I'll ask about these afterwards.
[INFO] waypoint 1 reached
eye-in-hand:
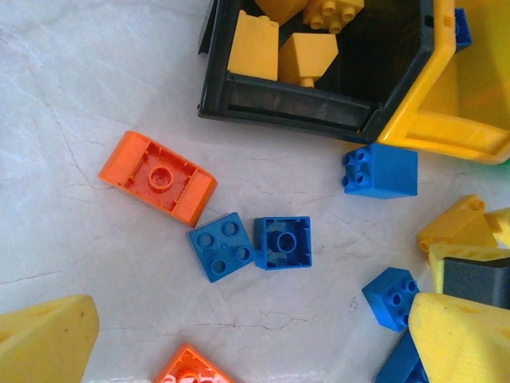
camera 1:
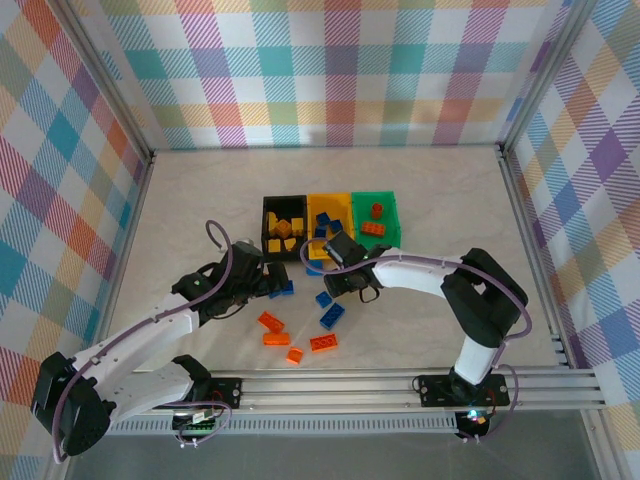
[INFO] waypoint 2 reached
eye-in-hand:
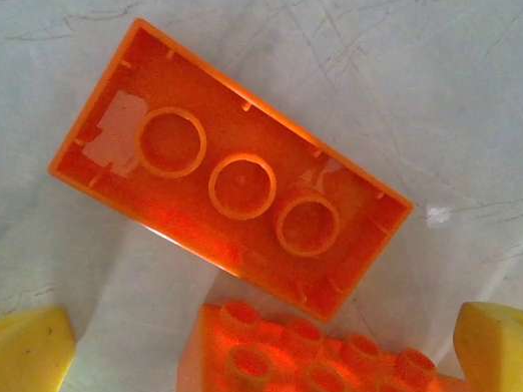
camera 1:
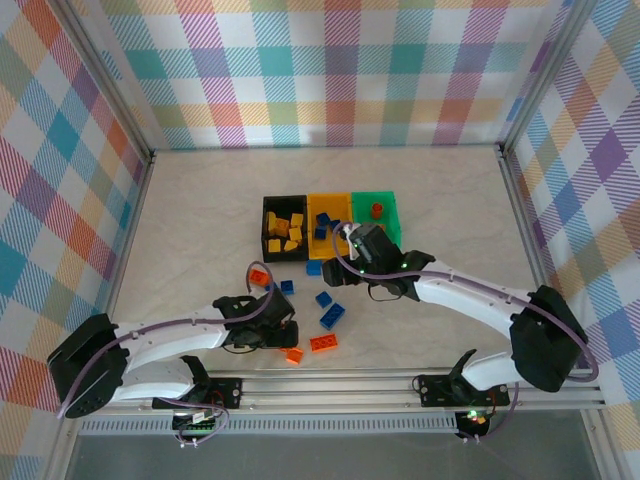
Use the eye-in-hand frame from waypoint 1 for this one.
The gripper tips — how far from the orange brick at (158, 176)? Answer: Measured at the fingertips, my distance to the orange brick at (158, 176) is 10.9 centimeters.
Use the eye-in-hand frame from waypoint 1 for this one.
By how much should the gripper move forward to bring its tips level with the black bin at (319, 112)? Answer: The approach-axis offset between the TCP and the black bin at (319, 112) is 12.6 centimeters.
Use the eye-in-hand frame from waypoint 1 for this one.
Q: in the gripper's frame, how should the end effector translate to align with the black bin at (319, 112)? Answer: For a straight-on approach to the black bin at (319, 112), shift the end effector 4.2 centimeters right and 3.2 centimeters up.
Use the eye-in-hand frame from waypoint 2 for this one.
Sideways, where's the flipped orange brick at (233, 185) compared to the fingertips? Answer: The left-right offset of the flipped orange brick at (233, 185) with respect to the end effector is 0.5 centimeters left.
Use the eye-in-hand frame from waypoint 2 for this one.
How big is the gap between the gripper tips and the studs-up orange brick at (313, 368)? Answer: Straight-line range from the fingertips to the studs-up orange brick at (313, 368): 1.8 centimeters.
